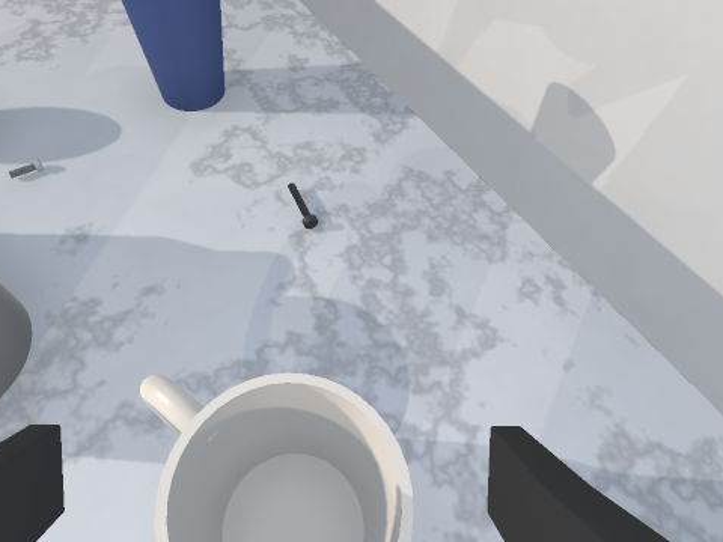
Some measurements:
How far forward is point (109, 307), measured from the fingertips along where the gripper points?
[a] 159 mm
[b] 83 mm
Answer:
[a]
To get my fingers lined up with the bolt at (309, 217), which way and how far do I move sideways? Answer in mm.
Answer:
2 mm to the right.
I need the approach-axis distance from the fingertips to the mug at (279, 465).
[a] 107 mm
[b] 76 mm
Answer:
[a]
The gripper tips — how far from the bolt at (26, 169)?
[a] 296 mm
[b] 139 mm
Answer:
[a]
